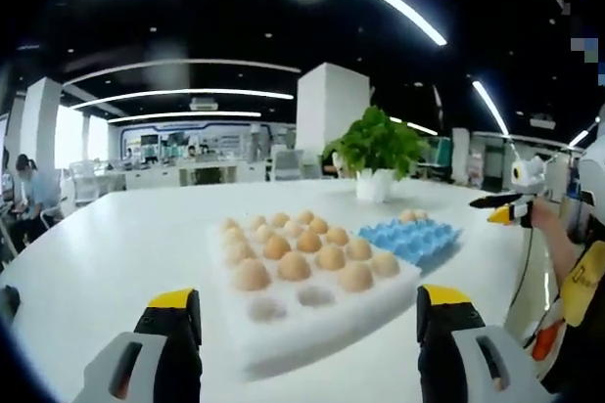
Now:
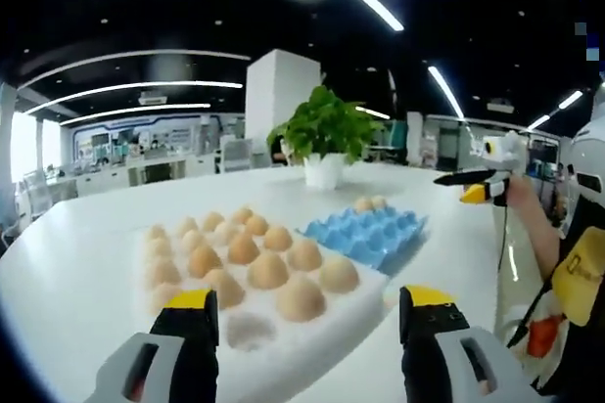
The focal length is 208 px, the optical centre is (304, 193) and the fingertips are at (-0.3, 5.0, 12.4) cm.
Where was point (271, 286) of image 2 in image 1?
[333, 268]
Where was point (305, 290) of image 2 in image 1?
[361, 270]
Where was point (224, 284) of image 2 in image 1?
[295, 265]
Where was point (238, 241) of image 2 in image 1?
[304, 235]
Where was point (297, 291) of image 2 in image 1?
[355, 271]
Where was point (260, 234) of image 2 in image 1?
[323, 232]
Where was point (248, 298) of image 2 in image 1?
[315, 276]
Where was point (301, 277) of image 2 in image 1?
[356, 263]
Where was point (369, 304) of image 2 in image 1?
[406, 288]
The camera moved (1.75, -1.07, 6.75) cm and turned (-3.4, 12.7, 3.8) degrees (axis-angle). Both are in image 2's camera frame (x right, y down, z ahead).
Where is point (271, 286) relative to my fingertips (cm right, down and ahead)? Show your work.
Match in image 1: (333, 268)
Lens distortion: small
With the camera's turn undone = (333, 268) rotated by (3.4, -12.7, -3.8) degrees = (291, 253)
Parallax in y = 253 - 286 = -33 px
Pixels from centre = 253 - 193 = 60 px
Depth = (focal length * move down - pixels from centre * move ahead) / parallax = (208 * (-1.07) - 60 * 6.75) / (-33) = (-222.56 - 405) / (-33) = -627.56 / (-33) = 19.0 cm
Right of the camera ~ -3.3 cm
Down from the camera ~ 9.2 cm
From the fingertips = (right, down, depth) - fingertips = (-3.3, 9.2, 19.0) - (-0.3, 5.0, 12.4) = (-3.0, 4.2, 6.6) cm
Between the fingers? no
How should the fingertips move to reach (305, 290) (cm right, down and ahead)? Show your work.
Match in image 1: (361, 270)
Lens distortion: small
With the camera's turn undone = (361, 270) rotated by (3.4, -12.7, -3.8) degrees = (317, 251)
Parallax in y = 251 - 290 = -39 px
Pixels from centre = 251 - 193 = 58 px
Depth = (focal length * move down - pixels from centre * move ahead) / parallax = (208 * (-1.07) - 58 * 6.75) / (-39) = (-222.56 - 391.5) / (-39) = -614.06 / (-39) = 15.7 cm
Right of the camera ~ 0.1 cm
Down from the camera ~ 7.8 cm
From the fingertips = (right, down, depth) - fingertips = (0.1, 7.8, 15.7) - (-0.3, 5.0, 12.4) = (0.4, 2.8, 3.3) cm
Between the fingers? no
